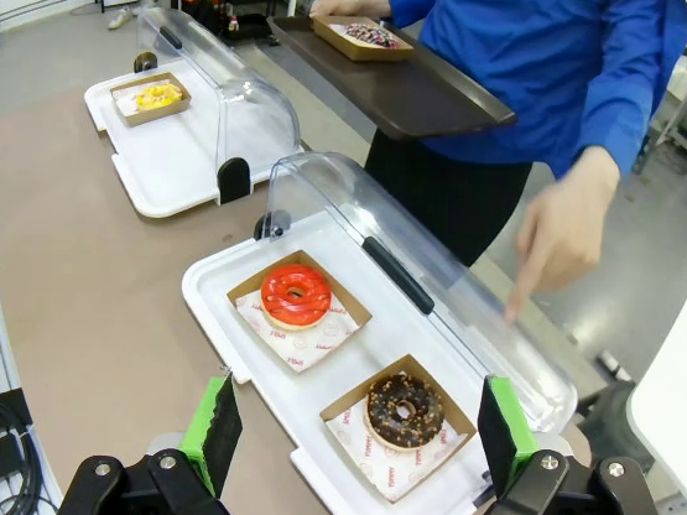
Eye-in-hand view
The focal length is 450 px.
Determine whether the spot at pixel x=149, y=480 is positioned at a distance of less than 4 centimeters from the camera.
No
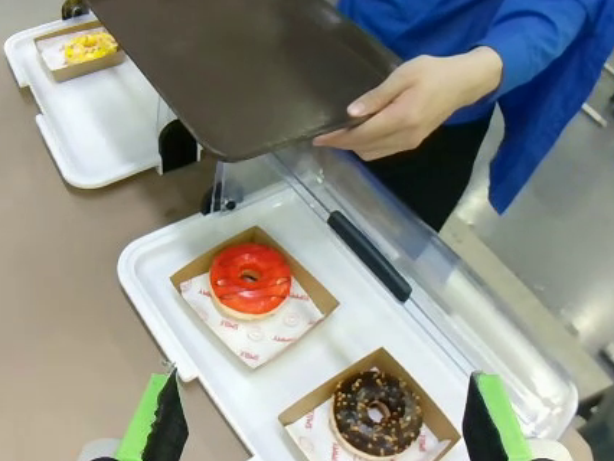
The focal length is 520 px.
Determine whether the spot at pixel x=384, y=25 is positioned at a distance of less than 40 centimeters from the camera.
No
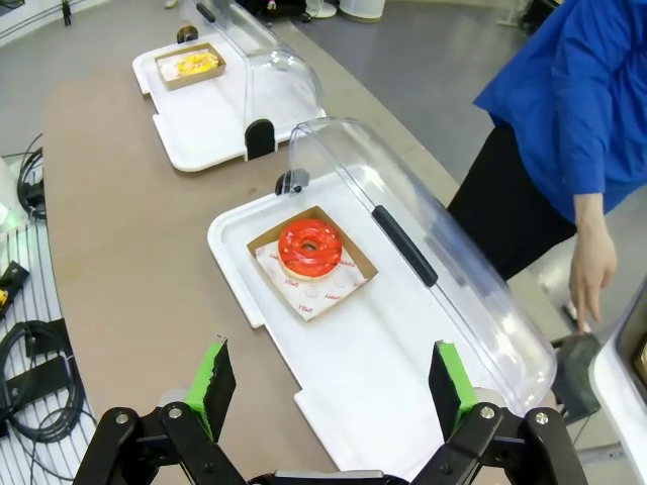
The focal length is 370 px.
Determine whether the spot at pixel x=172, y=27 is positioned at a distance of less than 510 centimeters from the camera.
Yes
